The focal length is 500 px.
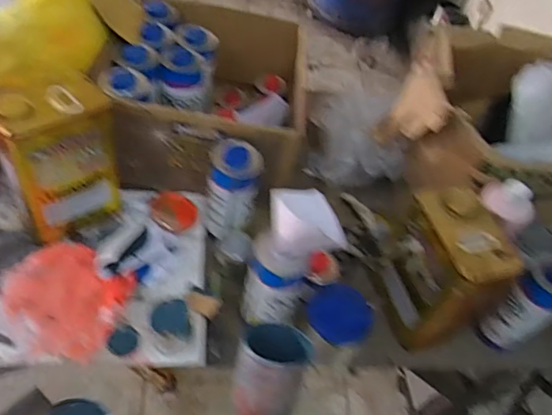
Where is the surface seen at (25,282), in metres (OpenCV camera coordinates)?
(-0.403, 0.120, 0.800)

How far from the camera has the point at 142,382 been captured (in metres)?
1.402

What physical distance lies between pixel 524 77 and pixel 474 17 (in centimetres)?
173.1

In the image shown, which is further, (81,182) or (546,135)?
(546,135)

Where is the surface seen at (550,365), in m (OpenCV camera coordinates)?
(0.576, 0.331, 1.042)

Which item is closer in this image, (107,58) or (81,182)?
(81,182)

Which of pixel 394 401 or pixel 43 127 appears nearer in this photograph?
pixel 43 127

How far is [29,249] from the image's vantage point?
33.43 inches

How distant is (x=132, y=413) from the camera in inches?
54.03

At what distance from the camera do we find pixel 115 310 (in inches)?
32.23

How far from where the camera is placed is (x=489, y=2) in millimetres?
2292

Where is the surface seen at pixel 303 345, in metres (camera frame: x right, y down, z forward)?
(0.031, 0.157, 0.565)

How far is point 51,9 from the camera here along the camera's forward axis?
77.2 cm

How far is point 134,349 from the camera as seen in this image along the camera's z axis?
801mm

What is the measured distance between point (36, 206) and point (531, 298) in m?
0.809

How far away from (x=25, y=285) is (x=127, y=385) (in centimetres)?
70.0

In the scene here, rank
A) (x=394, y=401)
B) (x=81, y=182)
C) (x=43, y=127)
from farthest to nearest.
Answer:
(x=394, y=401)
(x=81, y=182)
(x=43, y=127)

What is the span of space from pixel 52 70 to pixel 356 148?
1.890 ft

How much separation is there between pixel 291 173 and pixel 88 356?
0.479m

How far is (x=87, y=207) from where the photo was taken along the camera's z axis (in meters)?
0.877

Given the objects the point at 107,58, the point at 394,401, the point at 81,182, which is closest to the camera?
the point at 81,182

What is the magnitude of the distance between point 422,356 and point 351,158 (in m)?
0.408

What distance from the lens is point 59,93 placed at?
2.579 feet
